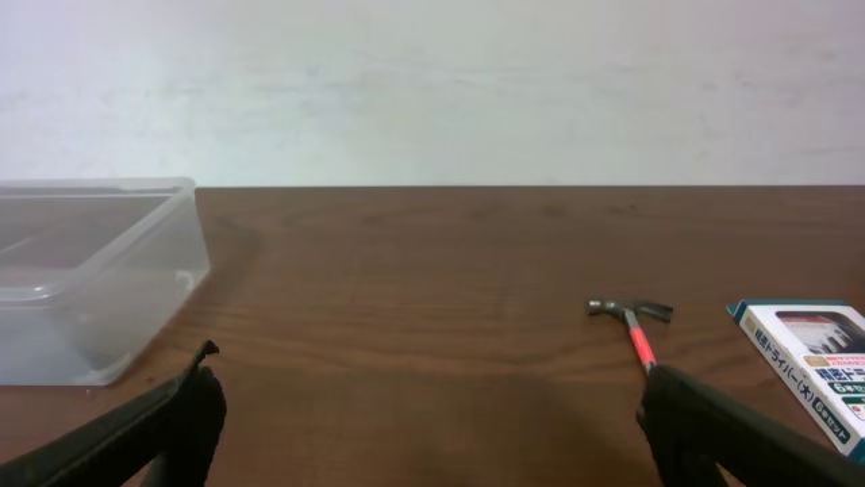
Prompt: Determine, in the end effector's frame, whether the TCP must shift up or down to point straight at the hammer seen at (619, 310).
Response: Down.

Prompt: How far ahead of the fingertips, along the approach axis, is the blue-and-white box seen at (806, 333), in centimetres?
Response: 18.8 centimetres.

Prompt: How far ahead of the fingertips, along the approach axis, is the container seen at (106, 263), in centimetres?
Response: 19.3 centimetres.

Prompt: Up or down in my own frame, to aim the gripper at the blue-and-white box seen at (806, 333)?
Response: Down.

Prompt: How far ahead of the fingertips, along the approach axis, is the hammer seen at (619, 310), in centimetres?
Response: 24.0 centimetres.

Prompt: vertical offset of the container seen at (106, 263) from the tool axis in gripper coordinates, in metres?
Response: 0.067 metres down.

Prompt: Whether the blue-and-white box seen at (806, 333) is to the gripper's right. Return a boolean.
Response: True

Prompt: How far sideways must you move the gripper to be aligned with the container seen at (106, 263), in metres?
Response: 0.223 metres left.

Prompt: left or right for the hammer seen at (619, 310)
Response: Right.

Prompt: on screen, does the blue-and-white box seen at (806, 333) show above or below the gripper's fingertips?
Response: Above.

